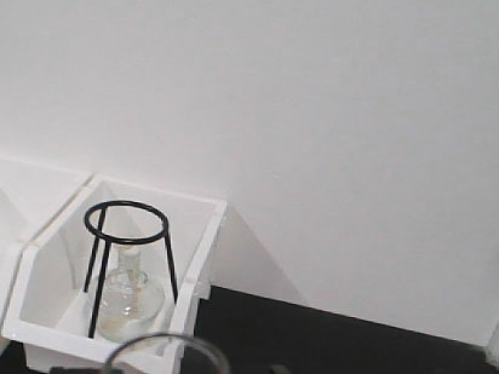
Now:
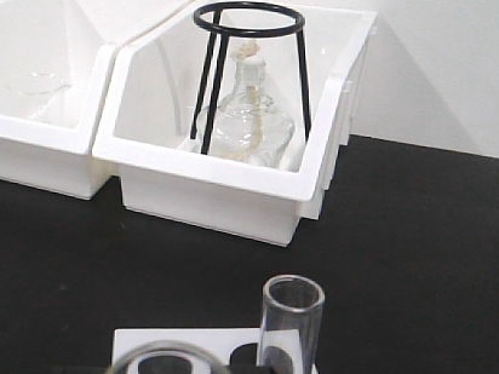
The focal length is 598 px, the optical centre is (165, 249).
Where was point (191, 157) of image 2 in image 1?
[81, 340]
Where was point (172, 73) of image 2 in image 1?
[68, 251]
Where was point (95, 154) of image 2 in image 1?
[3, 334]
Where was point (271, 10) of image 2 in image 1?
[145, 209]
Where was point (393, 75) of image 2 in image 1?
[241, 246]
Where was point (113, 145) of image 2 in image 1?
[18, 328]
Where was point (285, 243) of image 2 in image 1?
out of view
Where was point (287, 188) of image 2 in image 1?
[154, 368]
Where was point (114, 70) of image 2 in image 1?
[20, 267]
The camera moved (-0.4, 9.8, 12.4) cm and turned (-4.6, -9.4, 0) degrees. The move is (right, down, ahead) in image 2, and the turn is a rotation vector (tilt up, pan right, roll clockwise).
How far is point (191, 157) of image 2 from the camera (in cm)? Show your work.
Same point in image 1: (81, 340)
Lens distortion: small
With the camera's turn undone = (81, 340) rotated by (4.6, 9.4, 0) degrees = (180, 291)
Disparity in y = 291 - 157 = 134 px
Pixels from centre = 291 - 249 = 42 px
Depth = (focal length * move down - pixels from centre * move ahead) / disparity = (598 * 9.8 - 42 * 12.4) / 134 = (5860.4 - 520.8) / 134 = 5339.6 / 134 = 39.8 cm
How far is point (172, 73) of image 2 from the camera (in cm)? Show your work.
Same point in image 1: (68, 251)
Lens distortion: small
With the camera's turn undone = (68, 251) rotated by (4.6, 9.4, 0) degrees = (167, 203)
Disparity in y = 203 - 73 = 130 px
Pixels from centre = 203 - 249 = -46 px
Depth = (focal length * move down - pixels from centre * move ahead) / disparity = (598 * 9.8 - (-46) * 12.4) / 130 = (5860.4 - (-570.4)) / 130 = 6430.8 / 130 = 49.5 cm
